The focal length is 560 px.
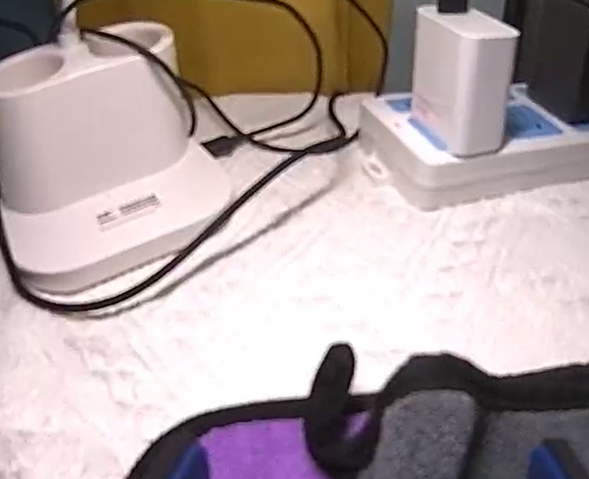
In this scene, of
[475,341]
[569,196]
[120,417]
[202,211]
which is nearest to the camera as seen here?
[120,417]

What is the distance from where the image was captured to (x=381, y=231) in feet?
0.74

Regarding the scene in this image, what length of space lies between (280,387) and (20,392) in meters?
0.09

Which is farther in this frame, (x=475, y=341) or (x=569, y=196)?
(x=569, y=196)

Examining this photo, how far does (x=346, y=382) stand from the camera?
0.16m

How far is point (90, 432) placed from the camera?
154mm

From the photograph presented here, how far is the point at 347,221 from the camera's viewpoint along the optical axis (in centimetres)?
23.2

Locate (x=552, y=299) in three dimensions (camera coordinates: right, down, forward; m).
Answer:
(0.098, 0.022, 0.193)

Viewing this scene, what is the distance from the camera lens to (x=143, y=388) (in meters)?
0.17

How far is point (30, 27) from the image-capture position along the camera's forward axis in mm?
264

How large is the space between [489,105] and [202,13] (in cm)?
13.9

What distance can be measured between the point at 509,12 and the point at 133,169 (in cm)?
36.8

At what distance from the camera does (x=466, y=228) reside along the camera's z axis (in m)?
0.23

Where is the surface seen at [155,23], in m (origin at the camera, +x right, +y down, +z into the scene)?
(-0.068, -0.105, 0.248)

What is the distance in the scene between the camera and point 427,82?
0.773 ft

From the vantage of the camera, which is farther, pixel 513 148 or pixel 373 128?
pixel 373 128

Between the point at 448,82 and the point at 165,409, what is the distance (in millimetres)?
168

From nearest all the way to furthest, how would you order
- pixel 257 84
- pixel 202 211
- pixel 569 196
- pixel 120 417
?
1. pixel 120 417
2. pixel 202 211
3. pixel 569 196
4. pixel 257 84

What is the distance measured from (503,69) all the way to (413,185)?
0.214 ft

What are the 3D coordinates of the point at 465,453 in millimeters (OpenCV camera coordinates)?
(35, 44, 105)

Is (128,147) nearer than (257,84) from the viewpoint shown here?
Yes

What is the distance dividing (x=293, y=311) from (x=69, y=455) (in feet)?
0.30

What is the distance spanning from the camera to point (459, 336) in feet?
0.59
